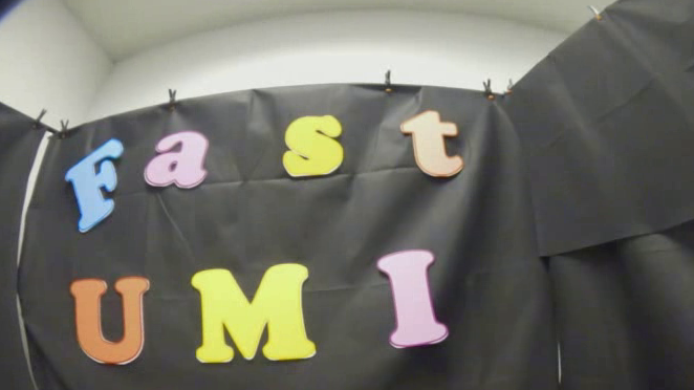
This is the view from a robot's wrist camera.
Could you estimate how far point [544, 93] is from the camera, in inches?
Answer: 36.9 in
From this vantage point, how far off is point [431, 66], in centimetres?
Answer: 132.3 cm
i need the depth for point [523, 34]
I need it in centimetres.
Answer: 148.4 cm
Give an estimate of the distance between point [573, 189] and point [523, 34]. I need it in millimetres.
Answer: 1277 mm
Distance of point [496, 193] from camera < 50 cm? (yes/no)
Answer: No
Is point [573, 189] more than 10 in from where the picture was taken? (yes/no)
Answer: Yes
